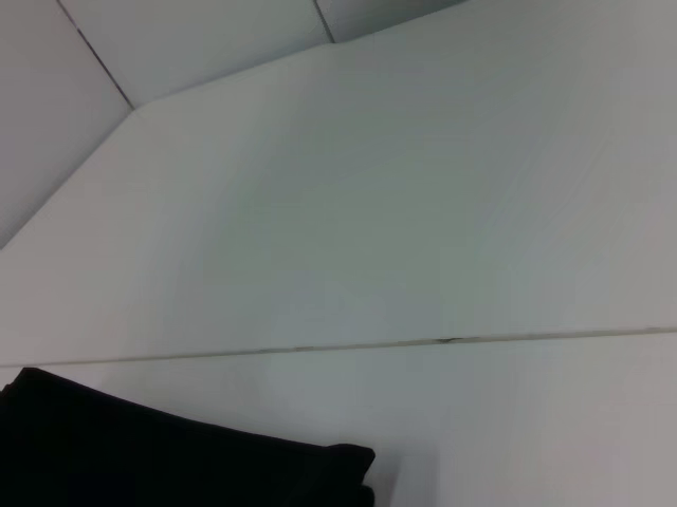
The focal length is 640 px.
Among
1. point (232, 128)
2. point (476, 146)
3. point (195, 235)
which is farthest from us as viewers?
point (232, 128)

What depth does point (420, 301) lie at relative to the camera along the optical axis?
0.440 meters

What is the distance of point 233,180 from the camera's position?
0.734 m

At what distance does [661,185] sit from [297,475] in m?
0.296

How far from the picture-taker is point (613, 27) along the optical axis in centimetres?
61.4

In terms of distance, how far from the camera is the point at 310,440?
1.276 ft

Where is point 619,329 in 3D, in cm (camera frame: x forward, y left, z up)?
(35.4, -15.0, -4.1)

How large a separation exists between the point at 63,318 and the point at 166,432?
0.938 feet

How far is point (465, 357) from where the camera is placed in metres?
0.385

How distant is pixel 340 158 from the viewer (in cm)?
65.7

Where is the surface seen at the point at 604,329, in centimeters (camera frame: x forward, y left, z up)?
(35.8, -14.4, -4.1)

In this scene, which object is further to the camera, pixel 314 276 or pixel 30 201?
pixel 30 201

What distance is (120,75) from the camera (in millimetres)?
1098

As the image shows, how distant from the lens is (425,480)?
0.336 m

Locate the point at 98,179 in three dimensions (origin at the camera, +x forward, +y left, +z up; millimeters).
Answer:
(947, 361, 112)

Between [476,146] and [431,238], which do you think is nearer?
[431,238]

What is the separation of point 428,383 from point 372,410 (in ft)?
0.122

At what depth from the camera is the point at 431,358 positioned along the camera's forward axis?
39.6 centimetres

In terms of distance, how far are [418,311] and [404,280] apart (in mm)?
38

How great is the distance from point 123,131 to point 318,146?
51.6cm

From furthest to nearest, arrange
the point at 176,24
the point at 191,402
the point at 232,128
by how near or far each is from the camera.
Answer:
the point at 176,24 > the point at 232,128 > the point at 191,402

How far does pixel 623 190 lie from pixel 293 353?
253mm
